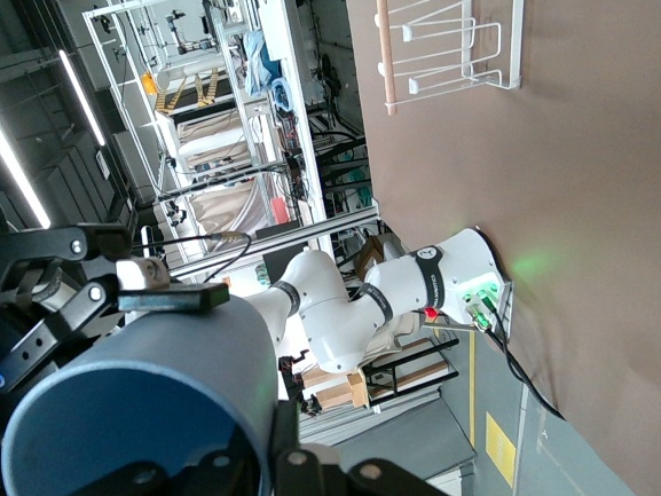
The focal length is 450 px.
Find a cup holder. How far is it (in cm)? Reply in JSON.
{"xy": [449, 37], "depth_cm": 78.2}
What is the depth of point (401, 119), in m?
1.14
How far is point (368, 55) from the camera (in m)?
1.24
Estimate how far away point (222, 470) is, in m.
0.11
